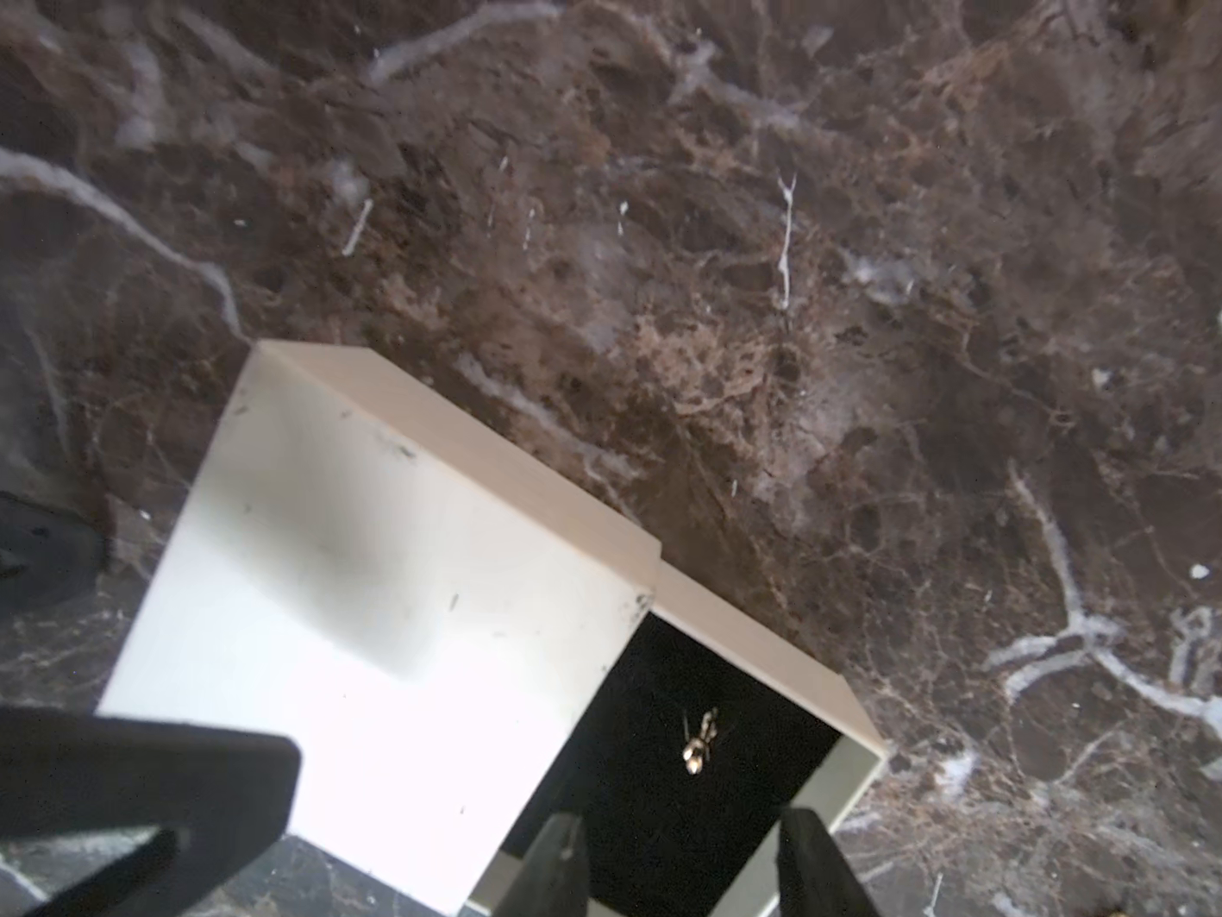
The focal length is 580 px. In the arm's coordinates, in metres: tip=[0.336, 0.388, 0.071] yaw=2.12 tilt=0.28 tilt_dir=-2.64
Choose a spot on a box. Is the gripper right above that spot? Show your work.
Box: at (404, 606)
Where the gripper would land: (682, 682)
Offset right in the image: about -0.052 m
Offset up in the image: about 0.033 m
Image right, in the arm's axes = (cos(yaw), sin(yaw)) = (cos(2.12), sin(2.12)) = (-0.522, 0.853)
Image up, in the arm's axes = (-sin(yaw), cos(yaw)) = (-0.853, -0.522)
Move = offset right * image right + offset up * image up = -0.052 * (-0.522, 0.853) + 0.033 * (-0.853, -0.522) = (-0.001, -0.062) m
New position = tip + move = (0.336, 0.388) + (-0.001, -0.062) = (0.335, 0.326) m
Length of the move = sqrt((-0.001)^2 + (-0.062)^2) = 0.062 m
Lined up (within 0.02 m)? 0.062 >= 0.02, so no
